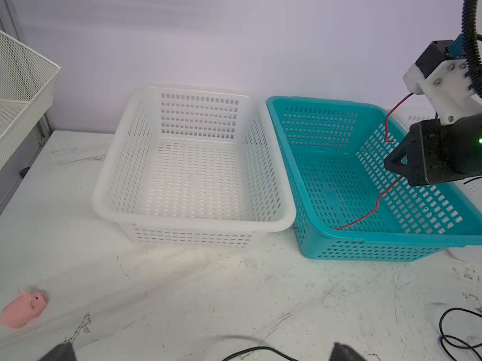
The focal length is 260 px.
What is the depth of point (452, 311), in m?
0.384
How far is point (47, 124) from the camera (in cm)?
59.5
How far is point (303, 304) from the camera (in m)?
0.371
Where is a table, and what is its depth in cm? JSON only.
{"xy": [202, 347], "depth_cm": 32.4}
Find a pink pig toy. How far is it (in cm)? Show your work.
Position in the image: (23, 309)
Endpoints: (12, 301), (34, 319)
Size in the image = √((34 - 12)² + (319 - 301)²) = 28 px
Physical size ≈ 3.3 cm
Distance = focal length · physical size / size in the image = 260 · 3.3 / 28 = 30.6 cm
